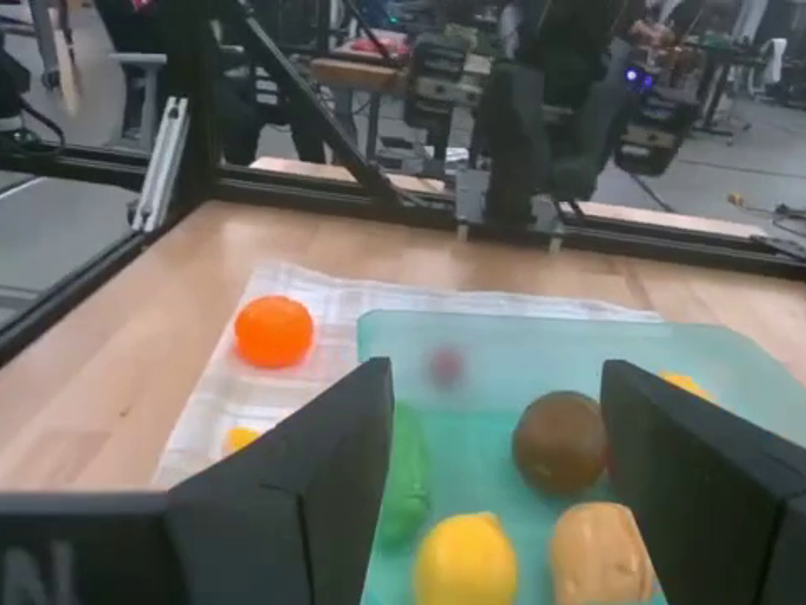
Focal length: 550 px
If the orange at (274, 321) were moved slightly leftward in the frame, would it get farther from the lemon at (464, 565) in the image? yes
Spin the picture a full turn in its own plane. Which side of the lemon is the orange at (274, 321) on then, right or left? left
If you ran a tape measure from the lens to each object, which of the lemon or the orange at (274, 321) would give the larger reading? the orange
